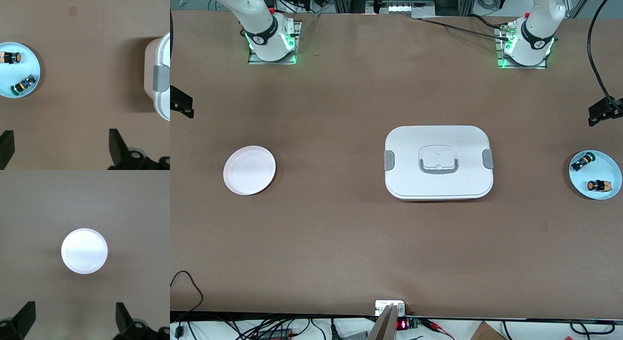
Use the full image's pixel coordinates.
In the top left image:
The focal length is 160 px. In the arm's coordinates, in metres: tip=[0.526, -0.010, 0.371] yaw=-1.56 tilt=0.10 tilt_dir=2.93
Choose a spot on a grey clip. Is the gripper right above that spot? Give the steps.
Grey clip: at (163, 78)
Spot straight below the gripper: (72, 70)
Gap right in the image ≈ 0.219 m
Gap up in the image ≈ 0.004 m
Image right, in the arm's axes = (cos(yaw), sin(yaw)) = (cos(-1.56), sin(-1.56)) = (0.011, -1.000)
Image up, in the arm's axes = (-sin(yaw), cos(yaw)) = (1.000, 0.011)
Move = gap right × image right + gap up × image up = 0.219 × (0.011, -1.000) + 0.004 × (1.000, 0.011) = (0.006, -0.219) m
New position = tip + move = (0.526, -0.010) + (0.006, -0.219) = (0.532, -0.229) m
Length of the move = √(0.006² + (-0.219)²) = 0.219 m
Lined up (within 0.02 m)? 0.219 ≥ 0.02, so no
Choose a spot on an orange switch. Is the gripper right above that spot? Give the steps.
Orange switch: at (9, 58)
Spot straight below the gripper: (72, 70)
Gap right in the image ≈ -0.195 m
Gap up in the image ≈ 0.043 m
Image right, in the arm's axes = (cos(yaw), sin(yaw)) = (cos(-1.56), sin(-1.56)) = (0.011, -1.000)
Image up, in the arm's axes = (-sin(yaw), cos(yaw)) = (1.000, 0.011)
Move = gap right × image right + gap up × image up = -0.195 × (0.011, -1.000) + 0.043 × (1.000, 0.011) = (0.041, 0.195) m
New position = tip + move = (0.526, -0.010) + (0.041, 0.195) = (0.567, 0.185) m
Length of the move = √(0.041² + 0.195²) = 0.199 m
Lined up (within 0.02 m)? 0.199 ≥ 0.02, so no
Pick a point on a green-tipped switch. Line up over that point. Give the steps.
Green-tipped switch: at (24, 86)
Spot straight below the gripper: (72, 70)
Gap right in the image ≈ -0.151 m
Gap up in the image ≈ -0.043 m
Image right, in the arm's axes = (cos(yaw), sin(yaw)) = (cos(-1.56), sin(-1.56)) = (0.011, -1.000)
Image up, in the arm's axes = (-sin(yaw), cos(yaw)) = (1.000, 0.011)
Move = gap right × image right + gap up × image up = -0.151 × (0.011, -1.000) + (-0.043) × (1.000, 0.011) = (-0.045, 0.151) m
New position = tip + move = (0.526, -0.010) + (-0.045, 0.151) = (0.481, 0.141) m
Length of the move = √((-0.045)² + 0.151²) = 0.158 m
Lined up before moving (within 0.02 m)? 0.158 ≥ 0.02, so no
